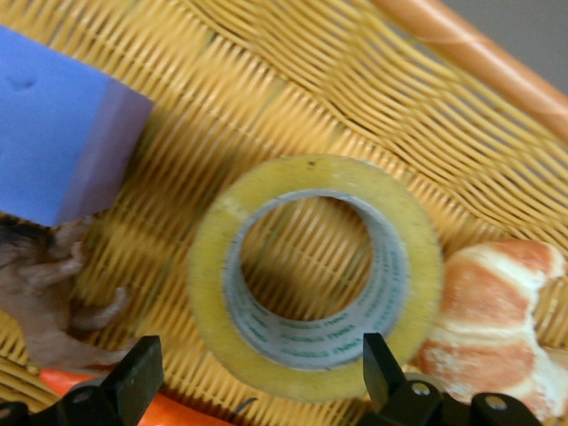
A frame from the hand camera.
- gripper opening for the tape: 11.0cm.
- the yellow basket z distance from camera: 15.0cm.
